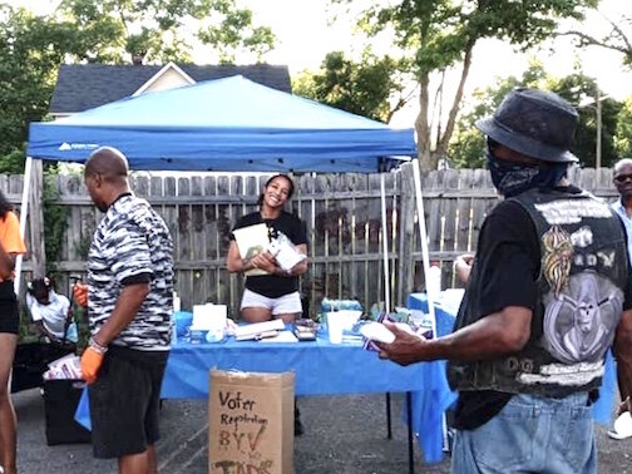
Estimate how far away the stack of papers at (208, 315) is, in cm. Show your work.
Edge pixels: (192, 317), (227, 317)
Actual size ≈ 20.2 cm
Size in the image = 227 - 192 = 35 px
Focal length ≈ 760 px
Depth = focal length * actual size / size in the image = 760 * 20.2 / 35 = 438.6 cm
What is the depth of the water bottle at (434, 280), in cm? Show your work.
Edge pixels: (433, 264), (433, 301)
Actual size ≈ 26.4 cm
Size in the image = 301 - 264 = 37 px
Depth = focal length * actual size / size in the image = 760 * 26.4 / 37 = 542.3 cm
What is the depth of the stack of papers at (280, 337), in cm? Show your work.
Edge pixels: (258, 341), (298, 341)
Actual size ≈ 22.5 cm
Size in the image = 298 - 258 = 40 px
Depth = focal length * actual size / size in the image = 760 * 22.5 / 40 = 427.5 cm
